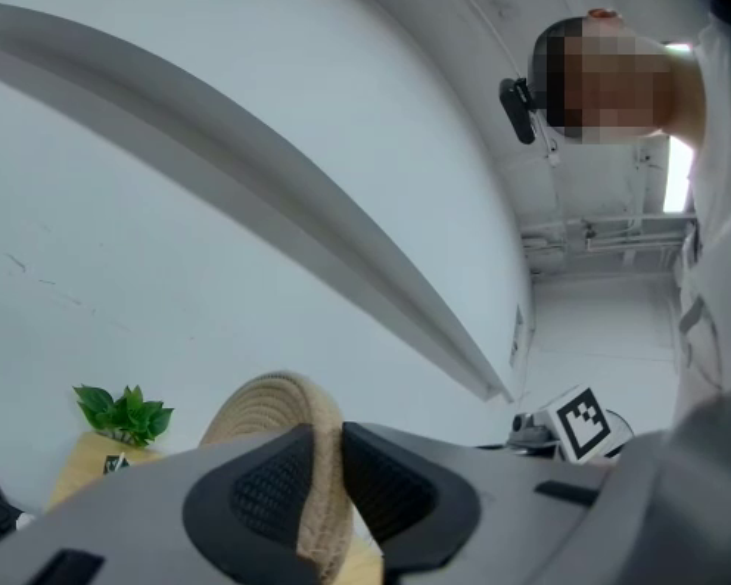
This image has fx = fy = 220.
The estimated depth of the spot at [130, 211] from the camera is 314 mm.
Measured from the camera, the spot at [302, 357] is 602 mm away.
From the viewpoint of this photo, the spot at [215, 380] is 428 mm away.
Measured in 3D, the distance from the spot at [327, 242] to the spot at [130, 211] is 534 mm.
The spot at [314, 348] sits 630 mm from the camera.
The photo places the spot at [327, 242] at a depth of 685 mm.
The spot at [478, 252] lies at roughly 1189 mm from the camera.
